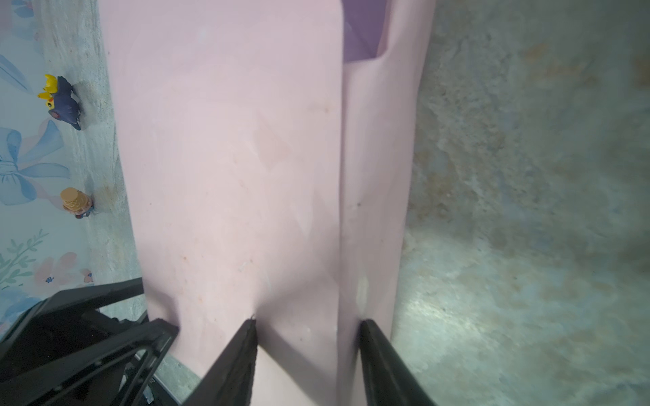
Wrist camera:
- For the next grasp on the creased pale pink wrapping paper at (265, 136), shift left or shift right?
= left
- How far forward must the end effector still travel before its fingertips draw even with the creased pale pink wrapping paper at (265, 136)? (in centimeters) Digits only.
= 0.8
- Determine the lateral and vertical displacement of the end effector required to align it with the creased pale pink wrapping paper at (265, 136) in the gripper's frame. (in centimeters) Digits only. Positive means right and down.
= (-1.5, -7.4)
